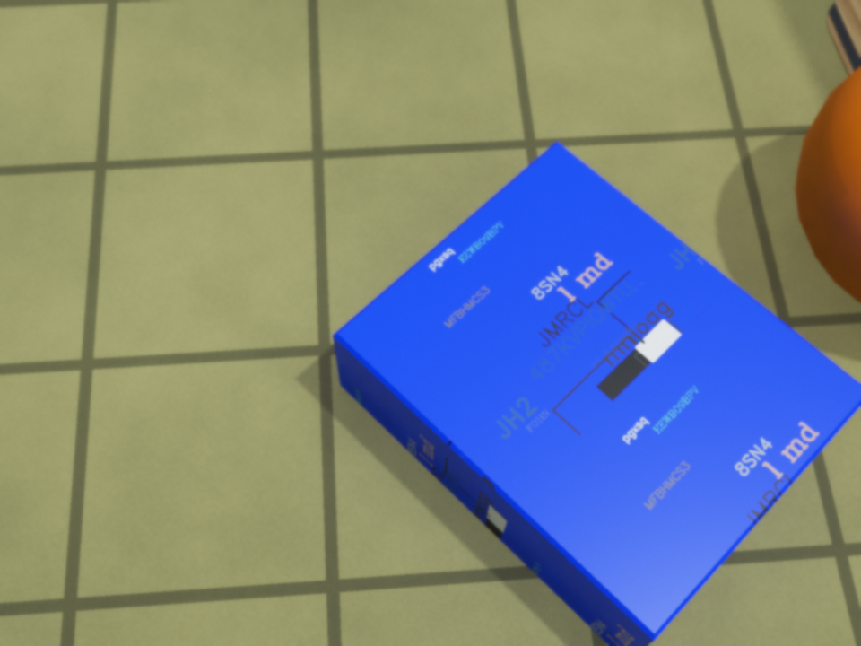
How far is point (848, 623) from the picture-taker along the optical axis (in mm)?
223

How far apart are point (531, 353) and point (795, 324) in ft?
0.25

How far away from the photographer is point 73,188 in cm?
26.6

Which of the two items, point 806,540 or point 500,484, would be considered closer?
point 500,484

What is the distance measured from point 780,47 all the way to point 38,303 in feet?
0.67

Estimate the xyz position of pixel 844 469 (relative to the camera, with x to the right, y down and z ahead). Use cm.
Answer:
(9.2, 3.3, 23.8)

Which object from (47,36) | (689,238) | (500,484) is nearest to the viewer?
(500,484)

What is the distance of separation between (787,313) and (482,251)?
8.0cm

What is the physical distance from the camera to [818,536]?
23.1 centimetres

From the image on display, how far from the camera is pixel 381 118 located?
27.7 cm

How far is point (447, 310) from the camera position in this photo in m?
0.22

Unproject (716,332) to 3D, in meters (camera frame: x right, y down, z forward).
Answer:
(0.059, 0.002, 0.220)

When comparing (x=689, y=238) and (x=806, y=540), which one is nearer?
(x=806, y=540)

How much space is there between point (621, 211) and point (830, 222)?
4.4 centimetres

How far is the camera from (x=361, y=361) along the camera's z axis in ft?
0.71

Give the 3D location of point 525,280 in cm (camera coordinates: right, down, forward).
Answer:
(2.0, -0.9, 22.4)

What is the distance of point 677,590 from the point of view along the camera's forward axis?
19.7 cm

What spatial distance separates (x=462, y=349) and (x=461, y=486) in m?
0.03

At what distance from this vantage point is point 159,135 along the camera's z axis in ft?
0.90

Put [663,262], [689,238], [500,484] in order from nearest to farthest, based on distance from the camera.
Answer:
1. [500,484]
2. [663,262]
3. [689,238]

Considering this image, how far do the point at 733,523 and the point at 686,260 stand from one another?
57mm

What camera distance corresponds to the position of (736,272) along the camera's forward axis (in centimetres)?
25.9

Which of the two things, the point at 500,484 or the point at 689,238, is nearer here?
the point at 500,484
